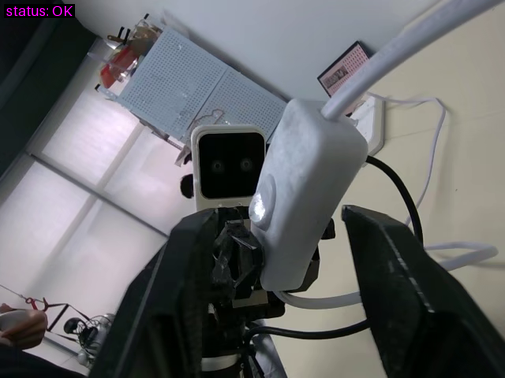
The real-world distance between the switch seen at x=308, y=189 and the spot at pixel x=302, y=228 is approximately 1.3 centimetres.
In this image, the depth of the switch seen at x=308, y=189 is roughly 7.5 centimetres.
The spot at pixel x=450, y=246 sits 27.5 centimetres from the camera.
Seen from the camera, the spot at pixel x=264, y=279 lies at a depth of 9.5 centimetres.
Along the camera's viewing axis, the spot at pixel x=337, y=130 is 7.2 centimetres out.
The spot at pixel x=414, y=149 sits 44.2 centimetres from the camera.
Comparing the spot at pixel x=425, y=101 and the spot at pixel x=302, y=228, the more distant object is the spot at pixel x=425, y=101.
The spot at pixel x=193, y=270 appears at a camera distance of 7.5 centimetres.
